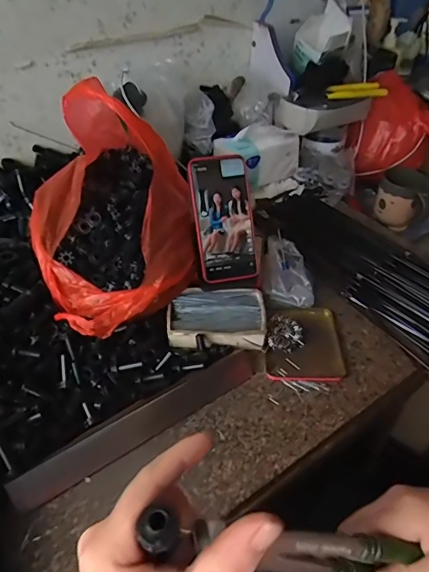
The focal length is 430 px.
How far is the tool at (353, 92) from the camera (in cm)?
86.5
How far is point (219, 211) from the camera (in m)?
0.566
